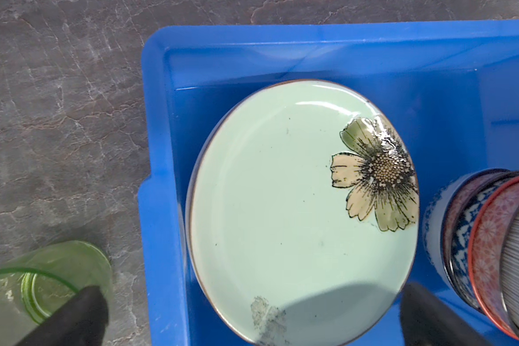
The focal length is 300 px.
Is 8 cm more than the distance from the fingertips to the pale green flower plate at [294, 223]?
No
